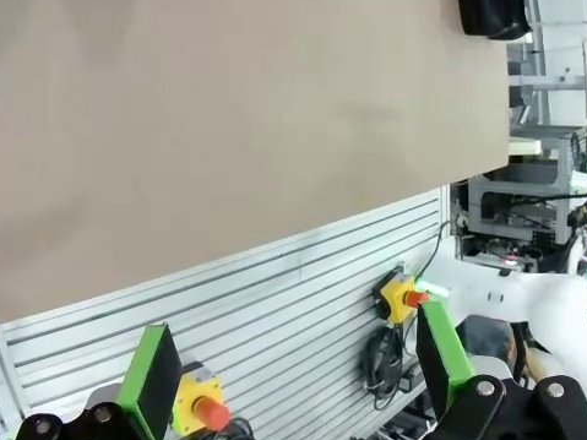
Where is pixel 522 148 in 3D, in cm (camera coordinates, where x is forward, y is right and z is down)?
(133.8, 76.6, -23.0)

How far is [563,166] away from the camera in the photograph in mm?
2203

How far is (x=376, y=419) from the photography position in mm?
1005

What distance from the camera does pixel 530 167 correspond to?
2.659 m

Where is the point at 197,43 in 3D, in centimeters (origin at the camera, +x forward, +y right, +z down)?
(40.6, -9.4, -17.3)

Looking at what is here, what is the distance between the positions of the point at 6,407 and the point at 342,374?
2.113 ft

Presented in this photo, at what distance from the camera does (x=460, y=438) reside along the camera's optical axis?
0.085 metres

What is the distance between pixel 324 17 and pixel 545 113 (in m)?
3.958

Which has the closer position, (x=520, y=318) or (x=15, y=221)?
(x=15, y=221)

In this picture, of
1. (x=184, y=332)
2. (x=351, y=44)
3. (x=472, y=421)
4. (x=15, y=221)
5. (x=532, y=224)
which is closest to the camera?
(x=472, y=421)

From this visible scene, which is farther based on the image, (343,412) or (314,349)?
(343,412)

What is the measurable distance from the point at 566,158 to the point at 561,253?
0.582 metres

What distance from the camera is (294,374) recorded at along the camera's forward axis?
0.784m

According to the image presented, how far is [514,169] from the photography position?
272.3 cm

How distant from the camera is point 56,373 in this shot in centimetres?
48.4

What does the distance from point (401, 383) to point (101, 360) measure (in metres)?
0.731

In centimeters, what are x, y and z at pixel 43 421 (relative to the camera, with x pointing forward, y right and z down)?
(9.2, -6.3, 5.2)

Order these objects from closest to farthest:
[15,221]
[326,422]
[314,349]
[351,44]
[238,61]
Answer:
1. [15,221]
2. [238,61]
3. [351,44]
4. [314,349]
5. [326,422]

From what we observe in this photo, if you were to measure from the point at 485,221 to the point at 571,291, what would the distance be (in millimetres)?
2078

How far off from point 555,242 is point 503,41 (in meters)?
1.864

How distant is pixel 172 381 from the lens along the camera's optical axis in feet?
0.435

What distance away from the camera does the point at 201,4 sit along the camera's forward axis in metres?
0.400

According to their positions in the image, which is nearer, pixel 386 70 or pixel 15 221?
pixel 15 221
